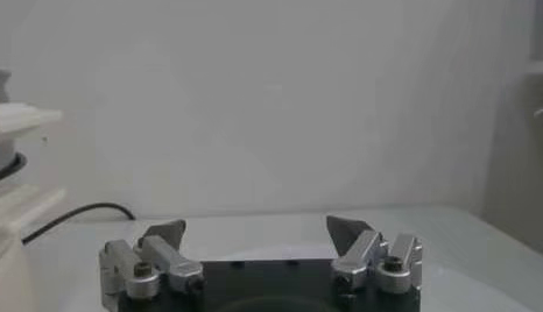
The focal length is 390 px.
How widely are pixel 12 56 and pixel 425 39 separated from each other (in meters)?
0.585

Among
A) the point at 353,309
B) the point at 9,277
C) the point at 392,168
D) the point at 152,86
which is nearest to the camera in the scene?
the point at 353,309

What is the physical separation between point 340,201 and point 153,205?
0.288m

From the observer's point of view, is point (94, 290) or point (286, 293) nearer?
point (286, 293)

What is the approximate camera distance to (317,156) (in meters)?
0.585

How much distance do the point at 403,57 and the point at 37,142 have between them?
542mm

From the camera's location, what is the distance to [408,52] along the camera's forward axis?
568 mm

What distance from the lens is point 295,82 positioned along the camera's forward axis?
1.819 feet

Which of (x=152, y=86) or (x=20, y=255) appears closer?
(x=20, y=255)

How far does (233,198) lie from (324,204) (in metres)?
0.142

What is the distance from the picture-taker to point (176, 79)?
0.531m

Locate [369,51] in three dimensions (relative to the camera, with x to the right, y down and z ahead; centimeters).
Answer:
(14.2, -15.1, 55.9)

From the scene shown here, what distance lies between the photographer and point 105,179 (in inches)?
21.63

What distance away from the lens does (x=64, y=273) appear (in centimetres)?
42.2

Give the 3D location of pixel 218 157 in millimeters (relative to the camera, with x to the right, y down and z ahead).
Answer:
(-79, 2, 564)

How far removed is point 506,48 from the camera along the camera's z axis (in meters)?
0.586

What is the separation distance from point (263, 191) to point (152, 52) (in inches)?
10.17

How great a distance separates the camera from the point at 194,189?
1.872 ft

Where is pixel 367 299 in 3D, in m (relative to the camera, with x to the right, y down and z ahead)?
(0.035, 0.053, 0.145)

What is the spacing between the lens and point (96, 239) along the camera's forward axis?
51.0 cm

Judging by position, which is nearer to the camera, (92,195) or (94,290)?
(94,290)

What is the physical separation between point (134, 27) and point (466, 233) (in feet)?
1.720

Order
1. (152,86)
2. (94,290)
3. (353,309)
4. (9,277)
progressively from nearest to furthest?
(353,309)
(9,277)
(94,290)
(152,86)
